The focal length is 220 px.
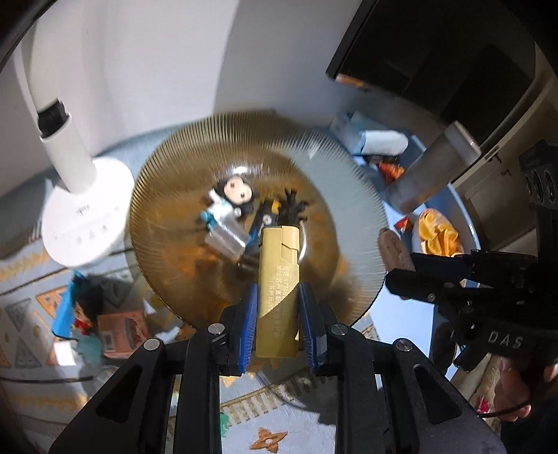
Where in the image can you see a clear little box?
(227, 241)

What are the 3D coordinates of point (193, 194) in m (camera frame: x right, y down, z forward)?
(-0.100, -0.046, 0.242)

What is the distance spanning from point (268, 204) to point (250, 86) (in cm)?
18.1

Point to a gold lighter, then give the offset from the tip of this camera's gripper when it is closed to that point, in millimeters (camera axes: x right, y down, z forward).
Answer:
(279, 279), offset (2, -8, -11)

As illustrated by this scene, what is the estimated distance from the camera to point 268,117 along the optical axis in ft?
0.84

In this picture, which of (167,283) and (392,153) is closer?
(167,283)

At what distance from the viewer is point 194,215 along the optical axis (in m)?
0.24

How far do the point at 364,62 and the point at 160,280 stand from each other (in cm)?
29.4

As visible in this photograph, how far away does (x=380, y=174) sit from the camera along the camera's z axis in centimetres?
39.4

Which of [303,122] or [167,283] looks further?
[303,122]

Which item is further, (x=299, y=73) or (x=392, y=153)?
(x=392, y=153)

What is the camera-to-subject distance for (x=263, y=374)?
0.615 ft

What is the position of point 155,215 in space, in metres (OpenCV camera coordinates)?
(-0.122, -0.017, 0.191)

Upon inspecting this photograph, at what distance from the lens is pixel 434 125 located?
19.95 inches

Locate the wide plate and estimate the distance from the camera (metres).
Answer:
(167,196), 0.211 metres

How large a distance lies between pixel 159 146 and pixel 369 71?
0.25 metres

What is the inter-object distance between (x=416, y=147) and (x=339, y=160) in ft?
0.92

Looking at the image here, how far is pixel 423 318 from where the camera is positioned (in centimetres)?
27.4

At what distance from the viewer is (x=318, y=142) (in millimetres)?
274

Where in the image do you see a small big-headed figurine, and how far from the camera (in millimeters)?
(232, 196), 230 millimeters

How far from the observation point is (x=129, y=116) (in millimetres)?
212
